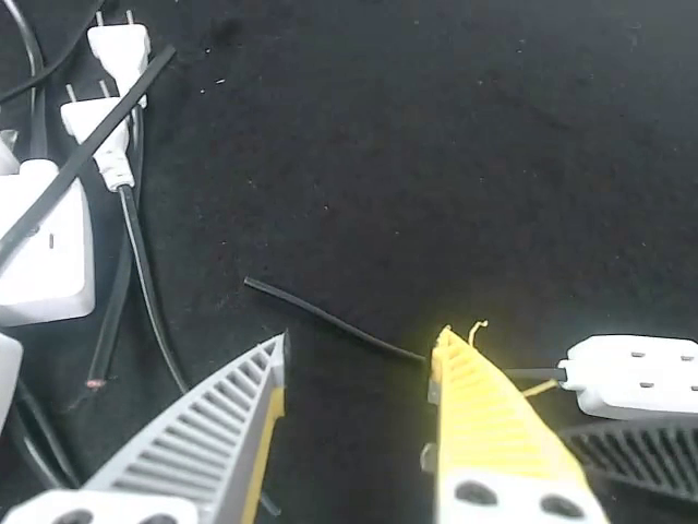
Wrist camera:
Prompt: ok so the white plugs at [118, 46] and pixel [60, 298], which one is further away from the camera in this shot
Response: white plugs at [118, 46]

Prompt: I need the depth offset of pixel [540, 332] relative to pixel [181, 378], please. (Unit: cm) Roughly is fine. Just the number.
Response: 4

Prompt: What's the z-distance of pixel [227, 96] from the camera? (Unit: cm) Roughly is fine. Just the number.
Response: 23

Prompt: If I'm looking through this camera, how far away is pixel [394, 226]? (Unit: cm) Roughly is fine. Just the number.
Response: 22

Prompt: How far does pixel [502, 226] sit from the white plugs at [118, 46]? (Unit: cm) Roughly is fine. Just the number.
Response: 19

